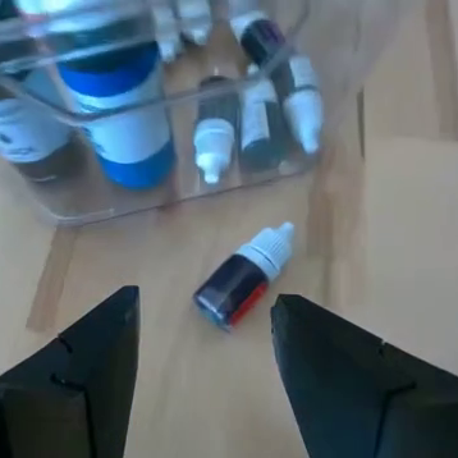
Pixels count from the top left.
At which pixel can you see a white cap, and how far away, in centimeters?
column 271, row 248, 16.5 cm
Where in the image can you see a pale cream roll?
I'd need a view that shows the pale cream roll, and this one doesn't.
